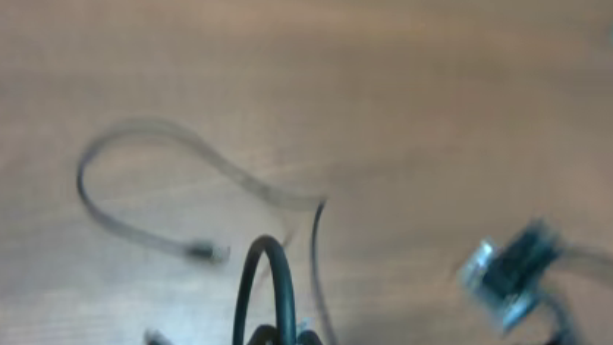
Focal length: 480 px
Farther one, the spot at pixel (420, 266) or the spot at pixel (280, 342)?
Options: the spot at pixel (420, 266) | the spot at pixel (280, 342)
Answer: the spot at pixel (420, 266)
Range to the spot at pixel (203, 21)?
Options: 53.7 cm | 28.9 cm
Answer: 53.7 cm
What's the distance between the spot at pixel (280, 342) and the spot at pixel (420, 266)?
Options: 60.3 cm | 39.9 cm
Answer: 39.9 cm
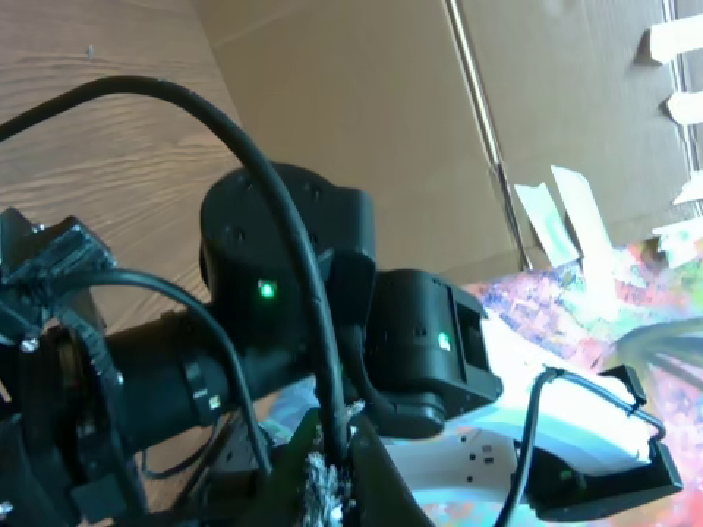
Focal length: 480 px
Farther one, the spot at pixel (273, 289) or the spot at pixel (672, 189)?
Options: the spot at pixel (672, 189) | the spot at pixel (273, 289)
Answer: the spot at pixel (672, 189)
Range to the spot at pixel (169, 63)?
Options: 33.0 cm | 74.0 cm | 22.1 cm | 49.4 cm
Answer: 74.0 cm
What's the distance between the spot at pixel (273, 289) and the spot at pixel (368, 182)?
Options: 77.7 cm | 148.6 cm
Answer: 77.7 cm
